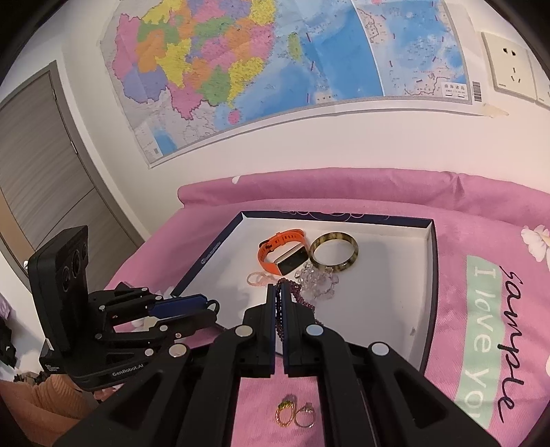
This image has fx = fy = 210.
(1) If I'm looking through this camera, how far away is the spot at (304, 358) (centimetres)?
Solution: 6.6 centimetres
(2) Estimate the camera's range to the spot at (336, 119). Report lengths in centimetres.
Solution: 27.6 centimetres
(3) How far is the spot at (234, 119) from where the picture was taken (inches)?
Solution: 14.3 inches
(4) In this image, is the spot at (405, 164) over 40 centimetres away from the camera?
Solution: no
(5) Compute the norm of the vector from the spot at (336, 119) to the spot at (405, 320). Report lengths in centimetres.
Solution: 28.4 centimetres
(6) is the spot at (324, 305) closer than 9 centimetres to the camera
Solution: no
